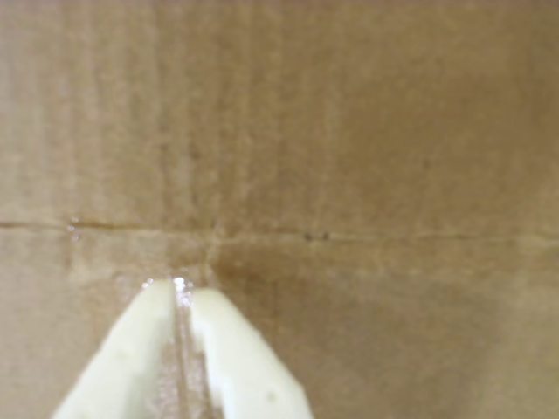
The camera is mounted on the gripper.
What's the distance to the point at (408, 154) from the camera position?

approximately 10.6 cm

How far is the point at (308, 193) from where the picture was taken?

approximately 10.7 cm

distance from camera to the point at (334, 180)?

approximately 10.7 cm

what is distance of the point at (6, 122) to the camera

approximately 10.4 cm

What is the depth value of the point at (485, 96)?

approximately 10.2 cm

